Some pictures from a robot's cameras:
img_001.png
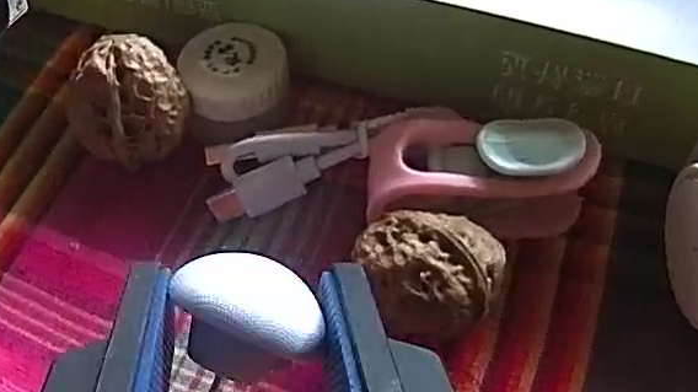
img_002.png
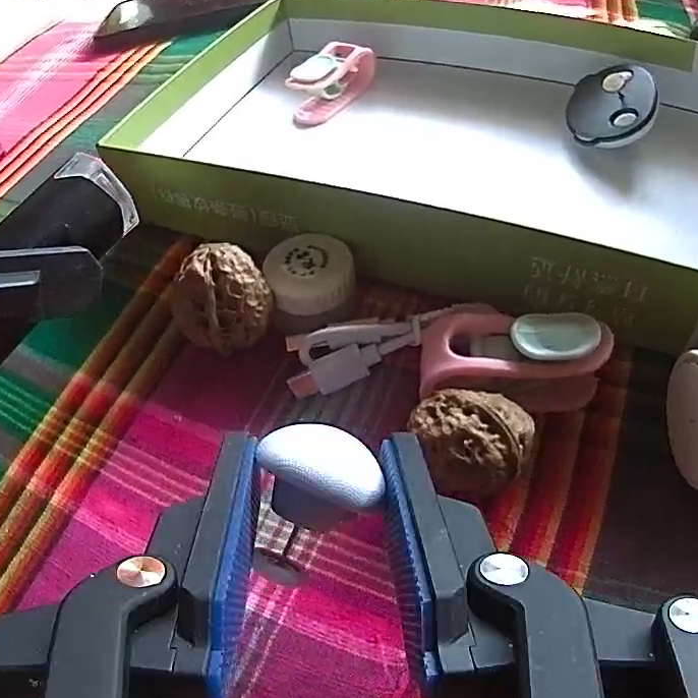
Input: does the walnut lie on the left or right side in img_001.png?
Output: left
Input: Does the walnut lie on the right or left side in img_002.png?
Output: left
